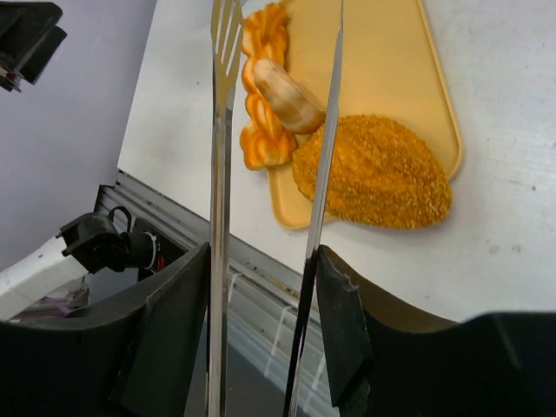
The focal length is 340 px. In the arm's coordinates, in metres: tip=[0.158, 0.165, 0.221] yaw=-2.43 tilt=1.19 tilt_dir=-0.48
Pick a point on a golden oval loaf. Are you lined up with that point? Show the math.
Golden oval loaf: pixel (388, 182)
Spot straight below the gripper: (432, 260)
Gap right in the image: about -0.009 m
Gap up in the image: about 0.061 m
Image right, in the arm's axes = (cos(yaw), sin(yaw)) = (cos(-2.43), sin(-2.43)) = (-0.757, -0.653)
Image up, in the arm's axes = (-sin(yaw), cos(yaw)) = (0.653, -0.757)
Move = gap right * image right + gap up * image up = -0.009 * (-0.757, -0.653) + 0.061 * (0.653, -0.757) = (0.047, -0.040) m
New position = tip + move = (0.158, 0.165) + (0.047, -0.040) = (0.205, 0.125) m
Distance to move = sqrt(0.047^2 + (-0.040)^2) = 0.062 m
Lined up (within 0.02 m)? 0.062 >= 0.02, so no
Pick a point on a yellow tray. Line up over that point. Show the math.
Yellow tray: pixel (393, 78)
Spot straight below the gripper: (432, 260)
Gap right in the image: about -0.025 m
Gap up in the image: about 0.183 m
Image right, in the arm's axes = (cos(yaw), sin(yaw)) = (cos(-2.43), sin(-2.43)) = (-0.757, -0.653)
Image up, in the arm's axes = (-sin(yaw), cos(yaw)) = (0.653, -0.757)
Move = gap right * image right + gap up * image up = -0.025 * (-0.757, -0.653) + 0.183 * (0.653, -0.757) = (0.138, -0.122) m
New position = tip + move = (0.158, 0.165) + (0.138, -0.122) = (0.296, 0.043) m
Distance to move = sqrt(0.138^2 + (-0.122)^2) = 0.184 m
Already lined up (within 0.02 m)? 0.184 >= 0.02, so no
